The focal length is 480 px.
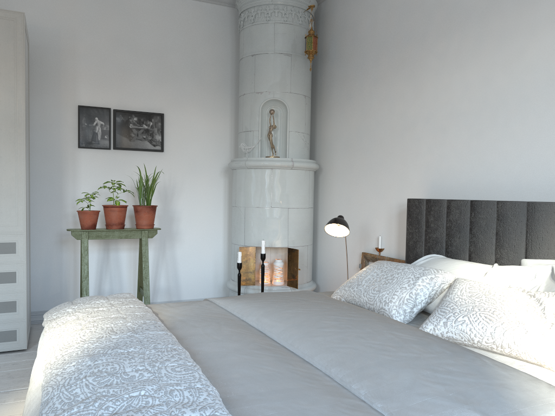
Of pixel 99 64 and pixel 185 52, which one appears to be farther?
pixel 185 52

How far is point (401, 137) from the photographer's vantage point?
10.7ft

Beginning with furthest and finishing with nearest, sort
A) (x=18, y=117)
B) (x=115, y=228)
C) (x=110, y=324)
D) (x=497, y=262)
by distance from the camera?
1. (x=115, y=228)
2. (x=18, y=117)
3. (x=497, y=262)
4. (x=110, y=324)

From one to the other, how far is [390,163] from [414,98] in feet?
1.56

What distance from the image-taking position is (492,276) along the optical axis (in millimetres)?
2039

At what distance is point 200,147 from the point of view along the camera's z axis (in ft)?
14.2

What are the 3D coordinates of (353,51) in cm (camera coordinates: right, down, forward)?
(60, -130, 379)

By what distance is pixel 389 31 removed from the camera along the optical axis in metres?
3.38

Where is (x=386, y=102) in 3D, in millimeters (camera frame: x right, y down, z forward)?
(777, -816, 3417)

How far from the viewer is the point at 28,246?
357cm

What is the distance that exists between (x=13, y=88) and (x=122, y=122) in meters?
1.05

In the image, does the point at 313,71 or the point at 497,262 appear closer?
the point at 497,262

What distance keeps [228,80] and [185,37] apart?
52 cm

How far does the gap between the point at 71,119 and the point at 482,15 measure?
3058 millimetres

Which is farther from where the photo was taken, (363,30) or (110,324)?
(363,30)

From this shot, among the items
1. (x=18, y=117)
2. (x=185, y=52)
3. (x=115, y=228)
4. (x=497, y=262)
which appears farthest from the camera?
(x=185, y=52)

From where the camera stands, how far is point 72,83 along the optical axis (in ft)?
12.6

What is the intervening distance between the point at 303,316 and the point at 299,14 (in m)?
2.90

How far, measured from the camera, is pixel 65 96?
3.84m

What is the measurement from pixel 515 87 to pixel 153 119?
2.83 metres

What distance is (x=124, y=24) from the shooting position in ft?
13.1

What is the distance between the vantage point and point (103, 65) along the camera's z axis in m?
3.94

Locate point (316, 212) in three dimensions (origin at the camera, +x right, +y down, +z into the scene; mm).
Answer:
(354, -38, 4329)
